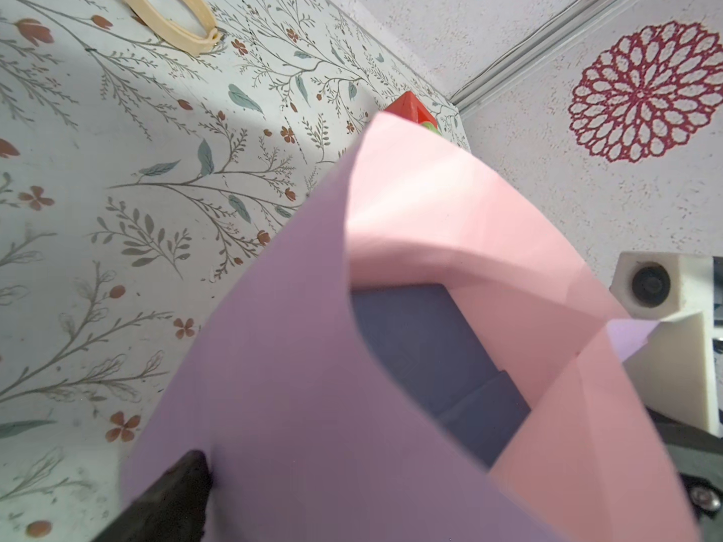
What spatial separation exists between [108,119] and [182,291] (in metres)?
0.107

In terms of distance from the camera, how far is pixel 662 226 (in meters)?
0.559

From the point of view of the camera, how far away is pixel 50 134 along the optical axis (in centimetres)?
18.1

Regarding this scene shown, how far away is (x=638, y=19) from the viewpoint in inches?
22.79

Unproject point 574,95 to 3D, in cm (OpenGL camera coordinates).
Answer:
(40.1, 31.0, -64.3)

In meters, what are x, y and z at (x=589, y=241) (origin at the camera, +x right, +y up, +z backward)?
(0.420, 0.050, -0.626)

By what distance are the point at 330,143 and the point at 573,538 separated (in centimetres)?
35.4

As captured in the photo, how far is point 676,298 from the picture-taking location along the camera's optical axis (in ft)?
0.523

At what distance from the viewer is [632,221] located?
0.586m

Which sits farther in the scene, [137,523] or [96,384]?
[96,384]

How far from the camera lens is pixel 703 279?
0.160 metres

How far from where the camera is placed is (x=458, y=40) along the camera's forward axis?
63.6cm

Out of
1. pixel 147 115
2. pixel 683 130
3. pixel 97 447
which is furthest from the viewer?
pixel 683 130

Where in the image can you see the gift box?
(430,352)

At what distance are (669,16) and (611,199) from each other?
0.274m

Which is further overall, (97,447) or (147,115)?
(147,115)

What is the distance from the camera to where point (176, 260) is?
209 mm

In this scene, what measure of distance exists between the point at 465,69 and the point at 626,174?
0.359 metres
